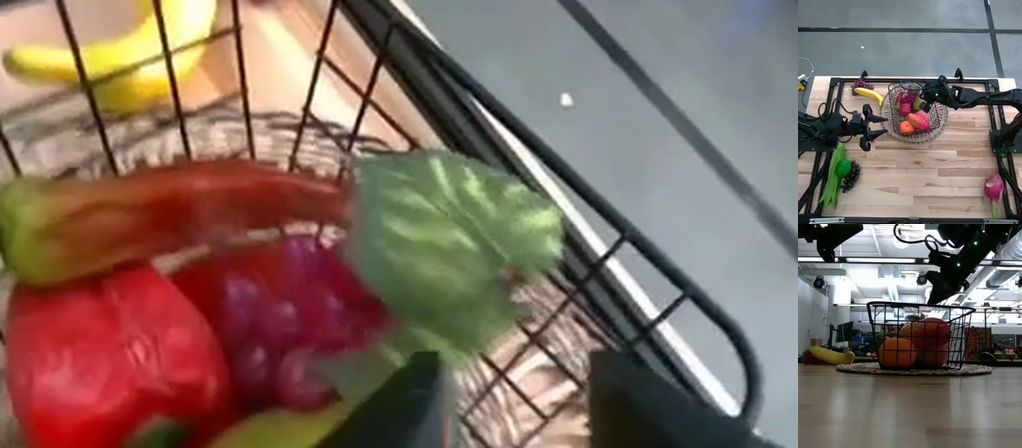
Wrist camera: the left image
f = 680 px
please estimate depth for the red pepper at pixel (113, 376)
19.5 cm.
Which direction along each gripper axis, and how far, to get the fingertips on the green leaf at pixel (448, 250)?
Go 1.3 cm to the left, 0.9 cm up and 3.4 cm forward.
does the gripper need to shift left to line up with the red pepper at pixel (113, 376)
yes
